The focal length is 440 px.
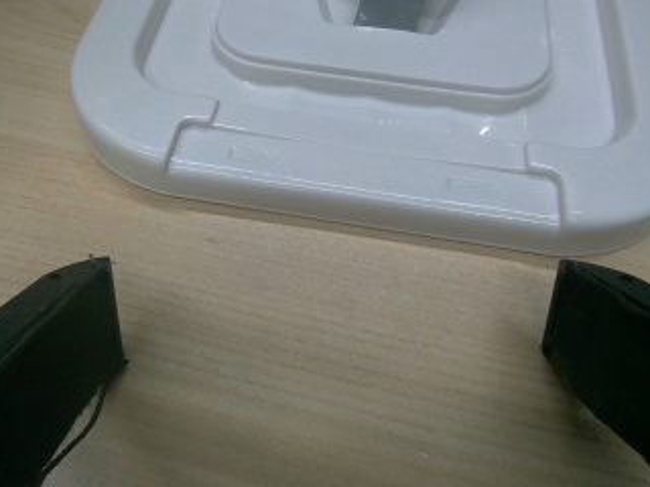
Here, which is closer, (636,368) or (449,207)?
(636,368)

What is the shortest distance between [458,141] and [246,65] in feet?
0.198

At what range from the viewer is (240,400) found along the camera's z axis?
9.0cm

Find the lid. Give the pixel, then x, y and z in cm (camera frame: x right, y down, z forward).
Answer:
(391, 112), at (1.8, -3.6, 12.2)

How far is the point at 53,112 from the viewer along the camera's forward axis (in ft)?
0.402

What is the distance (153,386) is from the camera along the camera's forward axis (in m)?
0.090

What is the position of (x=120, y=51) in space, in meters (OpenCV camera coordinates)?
(-0.056, -0.053, 0.117)

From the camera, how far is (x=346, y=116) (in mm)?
120

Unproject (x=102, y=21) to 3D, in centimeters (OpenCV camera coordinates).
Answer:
(-6.4, -6.4, 12.2)

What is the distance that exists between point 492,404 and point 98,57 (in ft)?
0.424

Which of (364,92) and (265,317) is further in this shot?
(364,92)

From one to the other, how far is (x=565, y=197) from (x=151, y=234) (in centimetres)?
9.8

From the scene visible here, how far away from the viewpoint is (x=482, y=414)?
0.304 feet

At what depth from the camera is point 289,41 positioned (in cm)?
12.4

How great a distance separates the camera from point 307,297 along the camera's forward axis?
0.334 ft

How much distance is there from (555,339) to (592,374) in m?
0.012

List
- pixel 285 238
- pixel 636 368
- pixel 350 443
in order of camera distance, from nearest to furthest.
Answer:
pixel 636 368 → pixel 350 443 → pixel 285 238

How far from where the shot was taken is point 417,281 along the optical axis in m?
0.106
